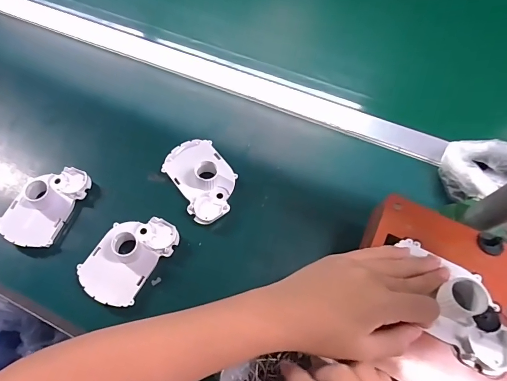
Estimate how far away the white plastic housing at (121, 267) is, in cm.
36.7
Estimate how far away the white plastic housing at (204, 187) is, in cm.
40.8
